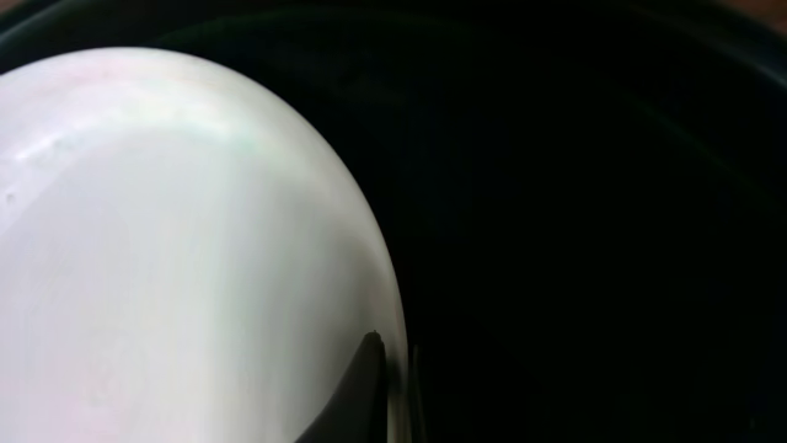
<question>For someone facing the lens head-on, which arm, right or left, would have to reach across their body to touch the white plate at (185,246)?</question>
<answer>Left</answer>
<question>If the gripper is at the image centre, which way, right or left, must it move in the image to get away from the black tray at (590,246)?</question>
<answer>Left</answer>
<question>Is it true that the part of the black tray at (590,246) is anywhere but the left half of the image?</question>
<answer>Yes</answer>
